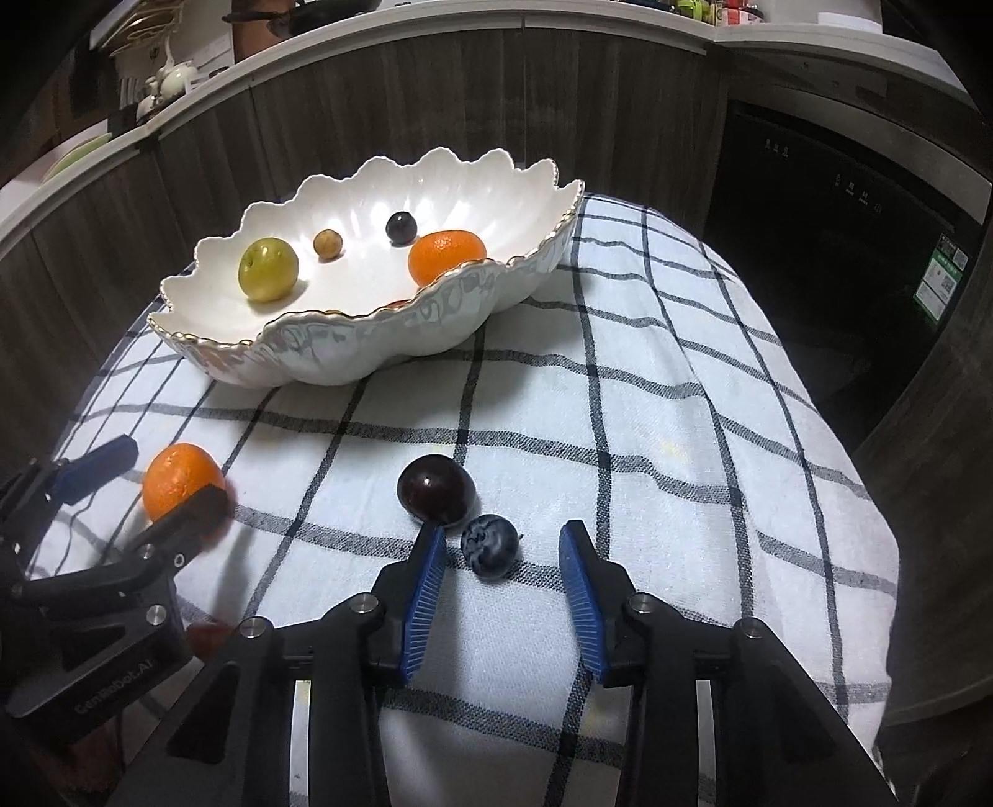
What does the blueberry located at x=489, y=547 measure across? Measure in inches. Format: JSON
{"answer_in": 0.8}
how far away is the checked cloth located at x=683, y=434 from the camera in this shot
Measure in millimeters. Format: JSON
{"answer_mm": 153}
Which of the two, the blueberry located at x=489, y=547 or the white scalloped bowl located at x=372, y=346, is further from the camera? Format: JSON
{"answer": "white scalloped bowl"}
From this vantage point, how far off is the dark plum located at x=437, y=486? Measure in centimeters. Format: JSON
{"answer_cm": 12.8}
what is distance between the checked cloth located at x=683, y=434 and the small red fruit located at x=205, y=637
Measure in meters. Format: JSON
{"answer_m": 0.208}
